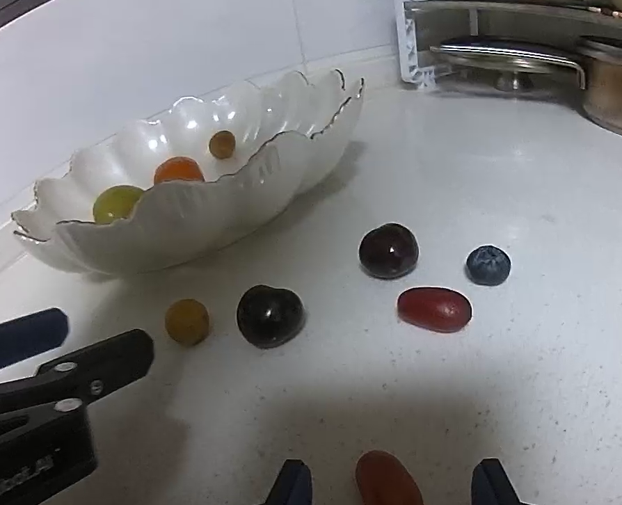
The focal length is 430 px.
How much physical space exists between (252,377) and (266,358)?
11 millimetres

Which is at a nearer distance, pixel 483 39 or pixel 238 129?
pixel 238 129

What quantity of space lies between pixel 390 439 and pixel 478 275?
94mm

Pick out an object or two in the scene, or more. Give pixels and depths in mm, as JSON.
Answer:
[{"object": "corner rack", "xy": [580, 14], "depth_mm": 308}]

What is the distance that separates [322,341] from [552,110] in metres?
0.415

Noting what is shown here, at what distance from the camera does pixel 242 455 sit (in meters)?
0.147

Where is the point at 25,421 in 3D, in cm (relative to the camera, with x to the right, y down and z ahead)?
(-7.3, 3.5, 8.3)

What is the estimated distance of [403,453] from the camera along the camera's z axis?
133 mm

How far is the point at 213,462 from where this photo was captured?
0.148 meters

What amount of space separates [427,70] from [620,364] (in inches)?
19.41

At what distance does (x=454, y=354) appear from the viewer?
0.538 feet

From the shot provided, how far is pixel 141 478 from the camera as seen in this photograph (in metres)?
0.148

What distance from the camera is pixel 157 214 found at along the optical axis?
21.0cm

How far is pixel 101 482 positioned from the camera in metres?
0.150

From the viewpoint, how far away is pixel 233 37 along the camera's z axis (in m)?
0.462

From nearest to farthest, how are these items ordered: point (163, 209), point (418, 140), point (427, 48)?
point (163, 209) < point (418, 140) < point (427, 48)

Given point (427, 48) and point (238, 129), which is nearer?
point (238, 129)

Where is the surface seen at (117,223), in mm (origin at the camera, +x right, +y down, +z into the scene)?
(-101, -20, 209)
